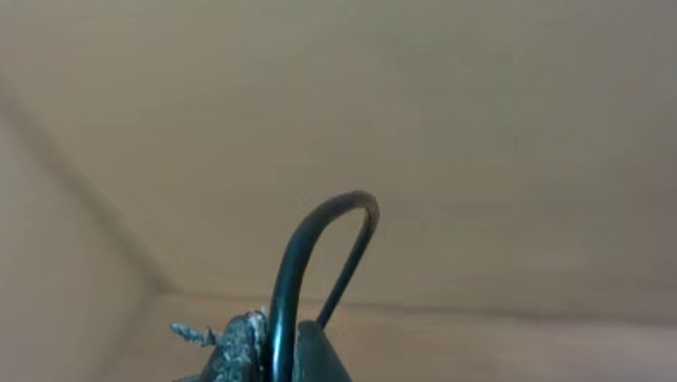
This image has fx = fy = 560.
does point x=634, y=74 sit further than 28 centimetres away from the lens Yes
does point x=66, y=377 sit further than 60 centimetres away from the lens Yes
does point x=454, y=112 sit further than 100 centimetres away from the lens No
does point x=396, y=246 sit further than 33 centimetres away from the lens Yes
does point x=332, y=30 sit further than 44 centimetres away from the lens Yes
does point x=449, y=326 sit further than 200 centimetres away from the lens No
